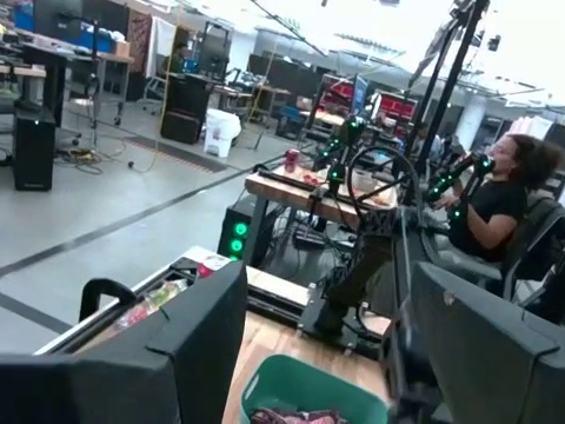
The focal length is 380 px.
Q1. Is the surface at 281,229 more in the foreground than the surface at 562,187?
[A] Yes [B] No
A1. A

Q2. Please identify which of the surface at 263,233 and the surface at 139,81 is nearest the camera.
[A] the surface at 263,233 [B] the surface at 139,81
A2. A

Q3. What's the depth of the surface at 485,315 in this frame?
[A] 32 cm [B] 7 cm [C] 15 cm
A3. B

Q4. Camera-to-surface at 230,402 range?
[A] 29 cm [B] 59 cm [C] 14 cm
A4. B

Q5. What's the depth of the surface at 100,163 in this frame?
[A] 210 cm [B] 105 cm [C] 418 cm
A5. C

